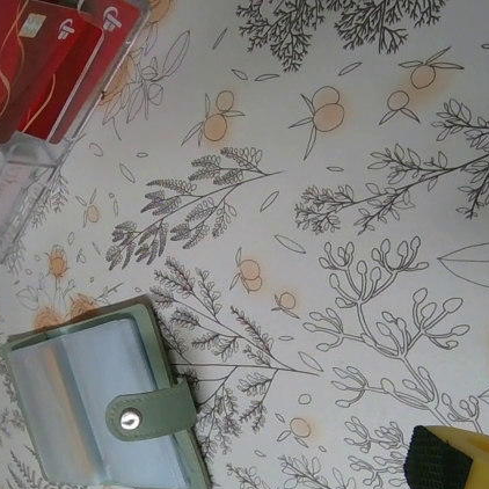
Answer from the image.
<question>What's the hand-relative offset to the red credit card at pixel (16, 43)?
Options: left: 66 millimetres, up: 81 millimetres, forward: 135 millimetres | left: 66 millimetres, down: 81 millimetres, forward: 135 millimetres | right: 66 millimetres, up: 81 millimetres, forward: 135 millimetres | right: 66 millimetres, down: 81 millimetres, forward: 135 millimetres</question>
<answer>left: 66 millimetres, up: 81 millimetres, forward: 135 millimetres</answer>
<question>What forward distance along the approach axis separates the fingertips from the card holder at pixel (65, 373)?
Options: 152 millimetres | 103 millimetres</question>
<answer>152 millimetres</answer>
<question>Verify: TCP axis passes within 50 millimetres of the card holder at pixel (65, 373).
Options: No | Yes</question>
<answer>No</answer>
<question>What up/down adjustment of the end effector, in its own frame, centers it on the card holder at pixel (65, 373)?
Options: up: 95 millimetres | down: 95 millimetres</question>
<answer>down: 95 millimetres</answer>
